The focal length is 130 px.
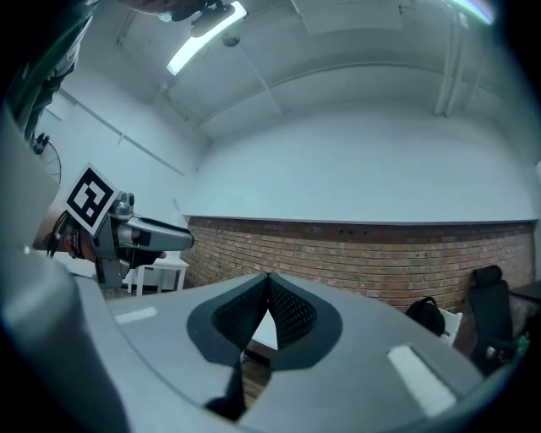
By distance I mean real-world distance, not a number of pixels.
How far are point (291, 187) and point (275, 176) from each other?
24.4 cm

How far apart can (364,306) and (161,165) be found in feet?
8.625

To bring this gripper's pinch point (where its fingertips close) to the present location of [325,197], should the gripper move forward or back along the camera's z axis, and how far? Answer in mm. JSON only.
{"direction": "forward", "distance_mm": 882}

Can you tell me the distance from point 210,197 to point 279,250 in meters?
1.240

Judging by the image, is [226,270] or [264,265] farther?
[226,270]

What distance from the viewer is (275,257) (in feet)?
3.770

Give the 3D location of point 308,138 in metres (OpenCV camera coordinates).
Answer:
(0.419, -0.836, 1.277)

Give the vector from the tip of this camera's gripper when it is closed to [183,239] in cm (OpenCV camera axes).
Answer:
(-11.8, -1.5, 5.3)

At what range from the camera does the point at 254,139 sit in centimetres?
174.1

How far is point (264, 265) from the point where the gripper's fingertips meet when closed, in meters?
1.158

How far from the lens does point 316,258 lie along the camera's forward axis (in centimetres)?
98.8

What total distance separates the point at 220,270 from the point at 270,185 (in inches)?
44.49

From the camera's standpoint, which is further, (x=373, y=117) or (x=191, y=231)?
(x=191, y=231)

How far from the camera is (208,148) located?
2438 millimetres

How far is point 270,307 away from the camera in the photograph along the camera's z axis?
0.324ft

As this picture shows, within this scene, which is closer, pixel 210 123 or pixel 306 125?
pixel 306 125

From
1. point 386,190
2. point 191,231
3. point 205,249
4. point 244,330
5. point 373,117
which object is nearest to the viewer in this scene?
point 244,330

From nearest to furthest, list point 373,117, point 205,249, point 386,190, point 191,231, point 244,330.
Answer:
1. point 244,330
2. point 386,190
3. point 373,117
4. point 205,249
5. point 191,231

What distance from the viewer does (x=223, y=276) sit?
1330mm

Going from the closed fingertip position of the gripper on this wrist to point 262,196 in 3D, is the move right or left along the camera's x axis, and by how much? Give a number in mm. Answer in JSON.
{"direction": "left", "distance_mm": 74}

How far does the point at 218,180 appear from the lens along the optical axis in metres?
1.770

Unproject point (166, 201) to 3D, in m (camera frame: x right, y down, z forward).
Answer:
(-1.759, -0.197, 1.823)

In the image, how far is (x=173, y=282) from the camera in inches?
68.97

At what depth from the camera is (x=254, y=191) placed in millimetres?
1358

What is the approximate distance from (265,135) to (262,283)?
1.922 m

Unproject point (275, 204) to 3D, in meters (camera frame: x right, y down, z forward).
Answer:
(0.044, -0.084, 1.184)

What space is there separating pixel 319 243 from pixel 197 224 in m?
1.839
